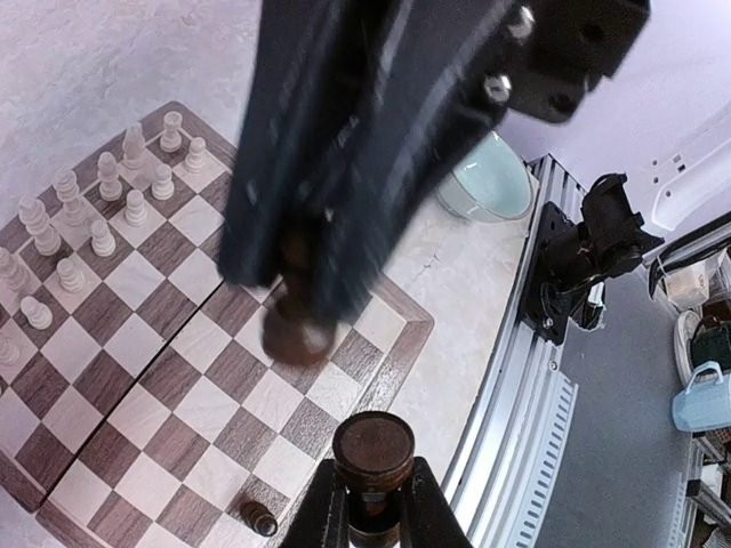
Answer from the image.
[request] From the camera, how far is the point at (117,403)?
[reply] 0.196 metres
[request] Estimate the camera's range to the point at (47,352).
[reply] 0.185 metres
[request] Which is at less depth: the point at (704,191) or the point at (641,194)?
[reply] The point at (704,191)
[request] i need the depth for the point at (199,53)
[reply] 0.348 metres
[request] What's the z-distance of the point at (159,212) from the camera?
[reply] 0.250 metres
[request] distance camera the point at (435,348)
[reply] 0.342 metres
